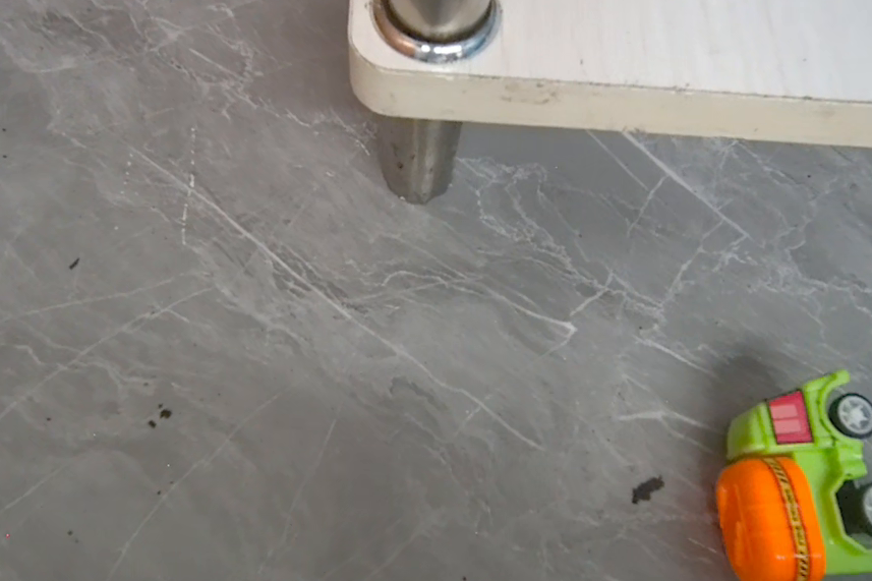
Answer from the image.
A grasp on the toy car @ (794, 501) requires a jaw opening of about 0.037 meters.
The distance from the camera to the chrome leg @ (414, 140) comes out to 0.194 meters.
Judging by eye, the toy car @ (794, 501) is 0.167 meters from the camera.
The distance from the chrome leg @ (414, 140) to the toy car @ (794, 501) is 0.131 meters.
